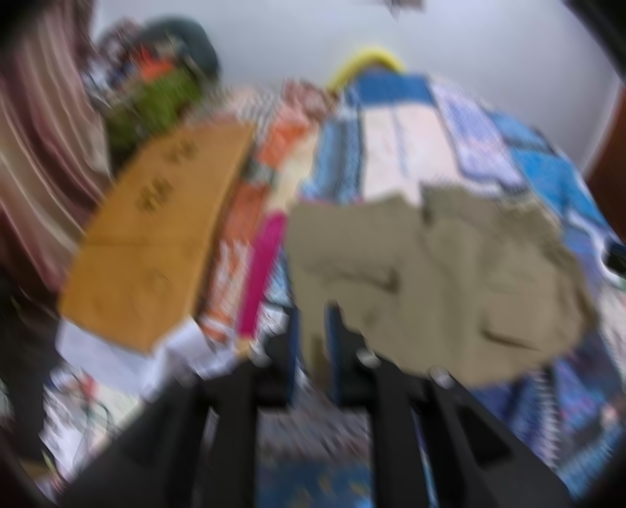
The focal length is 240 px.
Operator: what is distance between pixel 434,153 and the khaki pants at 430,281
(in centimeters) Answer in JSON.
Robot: {"value_cm": 29.0}
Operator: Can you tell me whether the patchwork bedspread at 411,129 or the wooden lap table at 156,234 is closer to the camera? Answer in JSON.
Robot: {"value": "wooden lap table"}
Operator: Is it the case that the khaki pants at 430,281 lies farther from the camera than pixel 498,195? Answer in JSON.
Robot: {"value": false}
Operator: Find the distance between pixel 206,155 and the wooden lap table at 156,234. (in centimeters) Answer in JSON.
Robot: {"value_cm": 20.5}
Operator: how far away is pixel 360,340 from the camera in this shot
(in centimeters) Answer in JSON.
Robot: {"value_cm": 8.9}
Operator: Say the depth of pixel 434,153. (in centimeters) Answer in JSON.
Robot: {"value_cm": 35.1}
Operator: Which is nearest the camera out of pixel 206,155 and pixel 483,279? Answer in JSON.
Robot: {"value": "pixel 483,279"}
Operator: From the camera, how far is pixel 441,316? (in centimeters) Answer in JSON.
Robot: {"value_cm": 15.1}
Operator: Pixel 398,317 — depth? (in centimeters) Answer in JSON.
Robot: {"value_cm": 15.7}
